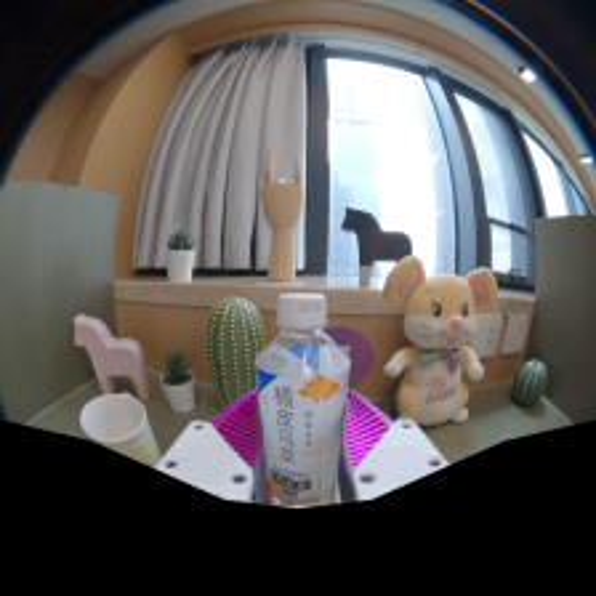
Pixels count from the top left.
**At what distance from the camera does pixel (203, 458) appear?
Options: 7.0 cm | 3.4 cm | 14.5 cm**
7.0 cm

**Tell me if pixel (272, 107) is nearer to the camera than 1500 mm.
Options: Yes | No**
Yes

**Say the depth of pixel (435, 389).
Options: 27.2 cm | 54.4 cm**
27.2 cm

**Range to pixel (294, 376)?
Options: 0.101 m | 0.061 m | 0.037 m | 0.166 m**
0.101 m

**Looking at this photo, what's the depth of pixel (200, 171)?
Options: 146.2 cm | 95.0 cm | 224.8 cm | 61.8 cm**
61.8 cm

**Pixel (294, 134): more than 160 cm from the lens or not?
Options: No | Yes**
No

